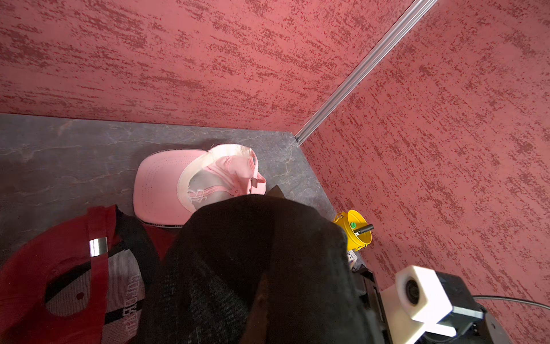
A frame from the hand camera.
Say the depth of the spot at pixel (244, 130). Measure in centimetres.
approximately 66.4 cm
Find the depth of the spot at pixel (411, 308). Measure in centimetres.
approximately 16.8 cm
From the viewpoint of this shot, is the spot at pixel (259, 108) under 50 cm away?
nope
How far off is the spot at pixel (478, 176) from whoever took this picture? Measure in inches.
approximately 19.3 in
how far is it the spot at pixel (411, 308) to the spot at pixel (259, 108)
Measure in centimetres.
approximately 55.6 cm
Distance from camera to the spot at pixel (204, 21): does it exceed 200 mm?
yep
